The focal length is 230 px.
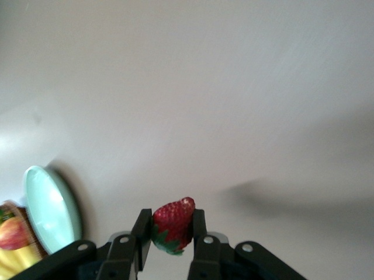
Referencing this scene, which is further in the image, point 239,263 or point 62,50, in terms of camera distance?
point 62,50

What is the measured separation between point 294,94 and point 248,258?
0.12 meters

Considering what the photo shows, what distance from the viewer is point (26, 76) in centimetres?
43.9

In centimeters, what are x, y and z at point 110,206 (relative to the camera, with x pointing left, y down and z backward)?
(12.3, 10.4, -35.5)

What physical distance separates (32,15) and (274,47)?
0.41 meters

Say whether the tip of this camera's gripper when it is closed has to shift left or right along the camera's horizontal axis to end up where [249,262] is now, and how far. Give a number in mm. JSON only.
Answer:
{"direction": "right", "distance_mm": 38}

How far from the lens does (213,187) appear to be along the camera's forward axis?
0.23m

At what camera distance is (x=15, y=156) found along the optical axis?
57.7cm

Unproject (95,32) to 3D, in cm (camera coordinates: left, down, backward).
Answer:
(12.1, -14.3, -29.3)

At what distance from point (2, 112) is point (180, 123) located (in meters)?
0.57

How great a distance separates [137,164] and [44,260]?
19.6 cm

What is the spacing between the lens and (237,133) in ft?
0.67

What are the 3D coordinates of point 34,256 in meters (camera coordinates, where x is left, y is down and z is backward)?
(0.330, 0.248, -0.479)

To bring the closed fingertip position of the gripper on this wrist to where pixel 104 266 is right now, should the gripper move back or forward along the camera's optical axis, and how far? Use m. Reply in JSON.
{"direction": "back", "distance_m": 0.071}

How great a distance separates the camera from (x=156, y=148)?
0.27 meters

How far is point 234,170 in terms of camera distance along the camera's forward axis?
21.3 centimetres

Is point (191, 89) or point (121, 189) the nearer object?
point (191, 89)

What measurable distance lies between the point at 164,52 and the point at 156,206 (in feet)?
0.61

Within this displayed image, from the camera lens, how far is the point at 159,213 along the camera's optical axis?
0.15 m

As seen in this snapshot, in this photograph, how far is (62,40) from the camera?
0.34 metres

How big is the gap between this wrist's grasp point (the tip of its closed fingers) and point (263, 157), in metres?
0.09

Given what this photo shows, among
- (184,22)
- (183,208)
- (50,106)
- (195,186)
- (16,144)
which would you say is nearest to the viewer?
(183,208)

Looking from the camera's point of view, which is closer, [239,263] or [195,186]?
[239,263]

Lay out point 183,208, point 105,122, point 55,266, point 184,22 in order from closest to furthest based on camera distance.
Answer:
point 55,266 < point 183,208 < point 184,22 < point 105,122

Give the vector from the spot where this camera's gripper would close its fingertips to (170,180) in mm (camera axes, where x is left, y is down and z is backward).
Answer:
(10, -13, -102)

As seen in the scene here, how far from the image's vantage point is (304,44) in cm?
16.0

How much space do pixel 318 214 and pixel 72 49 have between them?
36.8 cm
